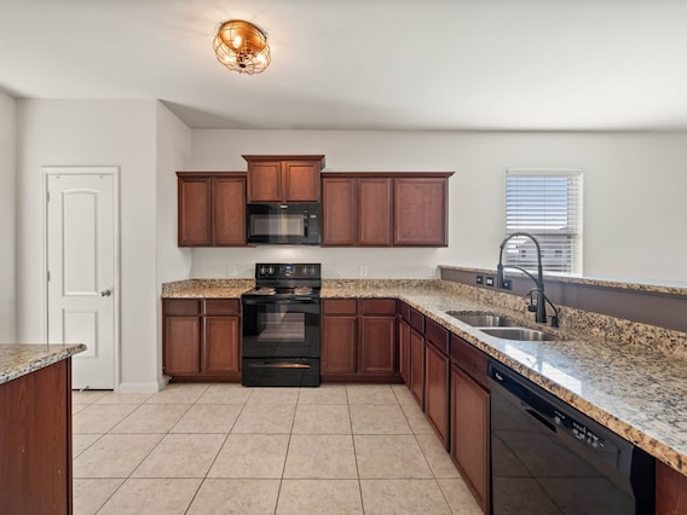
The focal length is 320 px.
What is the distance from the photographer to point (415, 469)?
2069 millimetres

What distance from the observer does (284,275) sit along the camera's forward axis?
153 inches

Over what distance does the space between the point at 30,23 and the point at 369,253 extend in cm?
344

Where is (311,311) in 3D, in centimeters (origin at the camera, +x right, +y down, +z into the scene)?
(-34, 55, 331)

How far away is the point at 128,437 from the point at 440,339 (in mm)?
2414

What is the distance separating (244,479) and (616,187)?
5072 mm

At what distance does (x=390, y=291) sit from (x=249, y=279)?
1.70 metres

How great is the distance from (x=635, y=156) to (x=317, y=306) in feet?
14.3

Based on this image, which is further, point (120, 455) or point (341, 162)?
point (341, 162)

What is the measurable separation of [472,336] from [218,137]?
11.9 ft

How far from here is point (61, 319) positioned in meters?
3.04

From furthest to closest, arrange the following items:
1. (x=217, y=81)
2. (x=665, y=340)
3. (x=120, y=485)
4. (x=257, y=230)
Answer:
(x=257, y=230) → (x=217, y=81) → (x=120, y=485) → (x=665, y=340)

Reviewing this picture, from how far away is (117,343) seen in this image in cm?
306

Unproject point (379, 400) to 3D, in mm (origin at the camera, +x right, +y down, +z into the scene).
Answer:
(322, 1336, 3026)

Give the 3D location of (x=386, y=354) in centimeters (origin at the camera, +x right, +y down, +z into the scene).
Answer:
(43, 101, 338)

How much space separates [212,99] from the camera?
3124 millimetres

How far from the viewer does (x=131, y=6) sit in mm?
1939

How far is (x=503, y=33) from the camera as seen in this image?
2.31 m

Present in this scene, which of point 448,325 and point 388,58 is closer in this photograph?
point 448,325

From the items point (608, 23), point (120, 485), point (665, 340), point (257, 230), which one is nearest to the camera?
point (665, 340)

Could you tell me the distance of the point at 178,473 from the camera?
197cm

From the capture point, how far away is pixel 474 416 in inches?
68.2

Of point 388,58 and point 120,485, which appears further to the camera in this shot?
point 388,58
